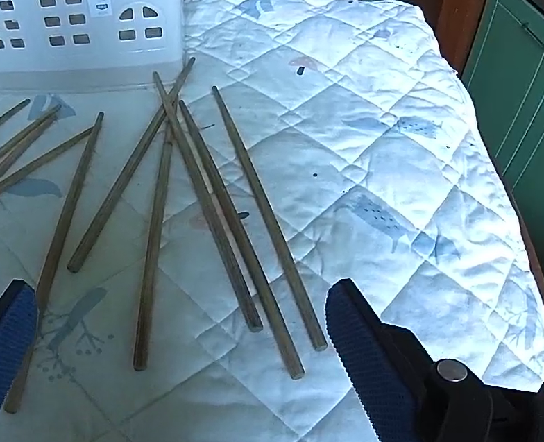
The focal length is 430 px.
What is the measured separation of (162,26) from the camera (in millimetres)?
315

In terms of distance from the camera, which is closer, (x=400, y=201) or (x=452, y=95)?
(x=400, y=201)

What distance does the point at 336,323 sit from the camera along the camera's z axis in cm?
11.1

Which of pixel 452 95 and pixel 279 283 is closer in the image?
pixel 279 283

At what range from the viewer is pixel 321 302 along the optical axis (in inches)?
9.67

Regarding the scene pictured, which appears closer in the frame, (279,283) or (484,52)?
(279,283)

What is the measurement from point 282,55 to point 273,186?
0.17 metres

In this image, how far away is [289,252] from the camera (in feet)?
0.86

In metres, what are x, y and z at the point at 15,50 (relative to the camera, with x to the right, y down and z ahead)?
(-0.221, -0.149, 0.303)

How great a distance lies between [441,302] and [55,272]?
23.8 cm

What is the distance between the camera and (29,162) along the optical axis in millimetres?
286

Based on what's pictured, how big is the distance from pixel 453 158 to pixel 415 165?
0.142 ft

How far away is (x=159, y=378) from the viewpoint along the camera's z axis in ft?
0.68

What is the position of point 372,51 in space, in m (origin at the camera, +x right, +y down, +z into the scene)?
(0.111, -0.171, 0.415)

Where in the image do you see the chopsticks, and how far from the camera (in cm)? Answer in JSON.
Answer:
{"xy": [159, 214], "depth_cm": 26.9}

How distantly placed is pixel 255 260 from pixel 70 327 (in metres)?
0.11

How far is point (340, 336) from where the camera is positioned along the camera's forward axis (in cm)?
10.8

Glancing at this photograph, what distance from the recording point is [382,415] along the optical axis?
82 millimetres
